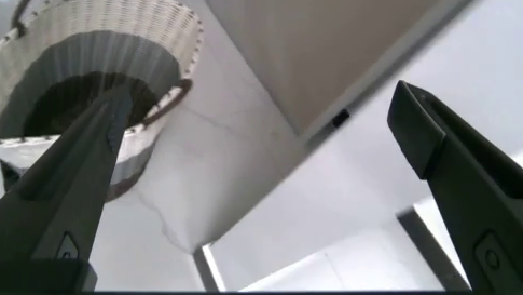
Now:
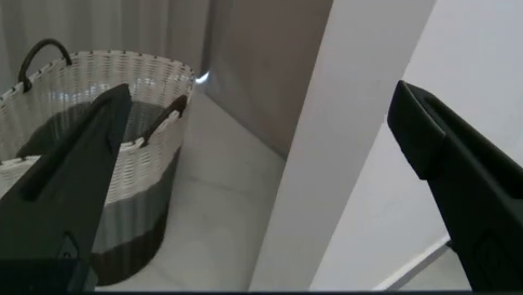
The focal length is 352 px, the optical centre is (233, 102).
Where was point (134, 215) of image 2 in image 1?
[125, 169]
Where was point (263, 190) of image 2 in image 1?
[246, 128]
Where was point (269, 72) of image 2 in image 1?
[279, 7]
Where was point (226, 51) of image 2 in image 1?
out of view
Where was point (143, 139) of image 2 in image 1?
[143, 126]
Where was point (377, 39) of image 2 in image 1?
[400, 165]
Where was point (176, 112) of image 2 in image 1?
[178, 89]
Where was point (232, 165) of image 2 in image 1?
[221, 97]
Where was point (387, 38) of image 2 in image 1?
[409, 172]
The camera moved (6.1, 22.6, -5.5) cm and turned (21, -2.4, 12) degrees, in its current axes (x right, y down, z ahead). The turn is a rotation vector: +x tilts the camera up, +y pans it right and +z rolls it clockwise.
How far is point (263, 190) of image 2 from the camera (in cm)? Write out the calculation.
In image 1: (246, 128)
Lens distortion: small
With the camera's turn undone = (246, 128) rotated by (-21, 2.4, -12) degrees = (283, 262)
Shift in y = 262 - 190 = 72 px
Pixels from centre = 262 - 102 = 160 px
Depth = (focal length × move down - pixels from centre × move ahead) / shift = (352 × 22.6 - 160 × (-5.5)) / 72 = (7955.2 - (-880)) / 72 = 8835.2 / 72 = 122.7 cm
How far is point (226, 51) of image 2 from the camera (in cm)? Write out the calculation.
In image 1: out of view, so can't triangulate
Depth by eye ≈ 165.4 cm
